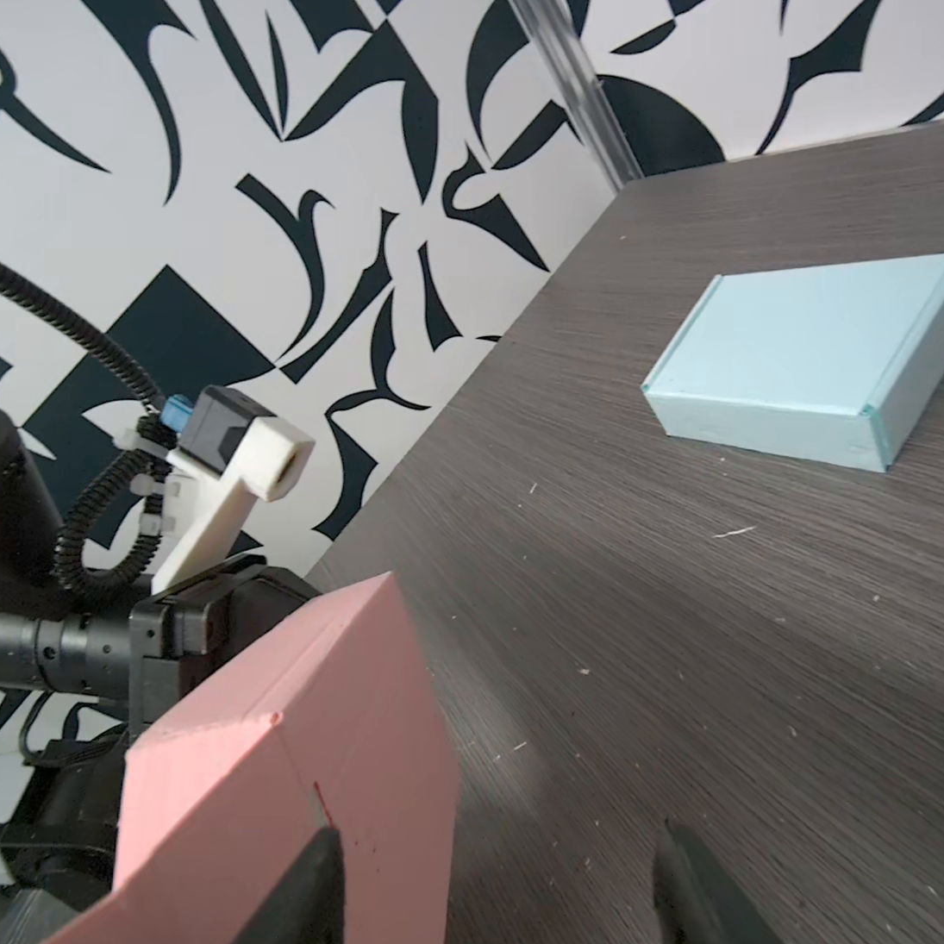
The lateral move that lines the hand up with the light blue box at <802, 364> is 16.8 centimeters right.
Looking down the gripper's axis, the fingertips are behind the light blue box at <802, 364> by 25.8 centimeters.
